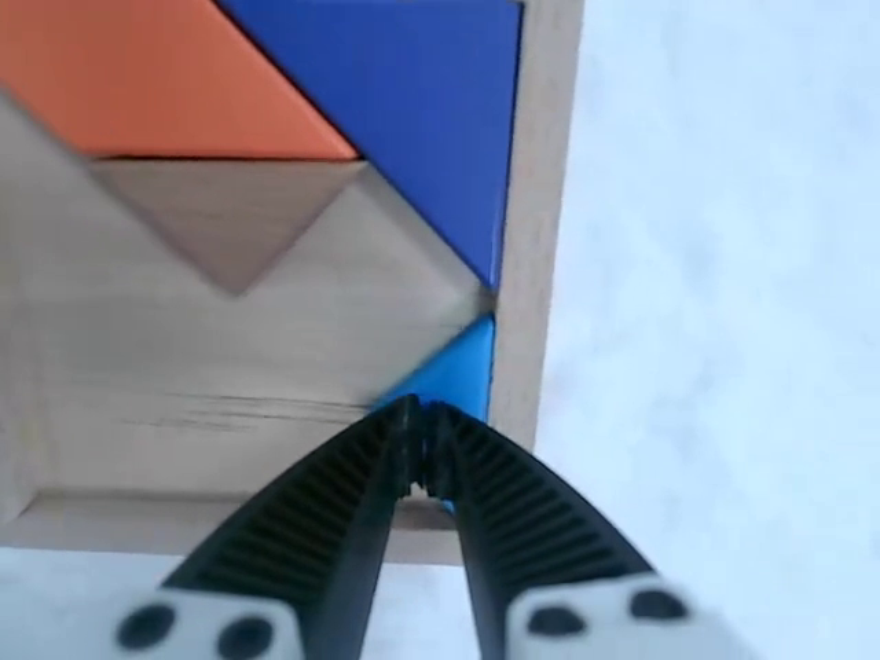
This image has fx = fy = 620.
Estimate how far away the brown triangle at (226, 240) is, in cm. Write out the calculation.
Real size ≈ 2.5 cm
Edges: (226, 160), (226, 290)
Size in the image = 290 - 160 = 130 px
Depth = focal length · real size / size in the image = 620 · 2.5 / 130 = 11.9 cm
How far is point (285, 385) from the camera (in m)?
0.131
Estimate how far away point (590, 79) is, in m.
0.109
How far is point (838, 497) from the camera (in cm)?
14.1
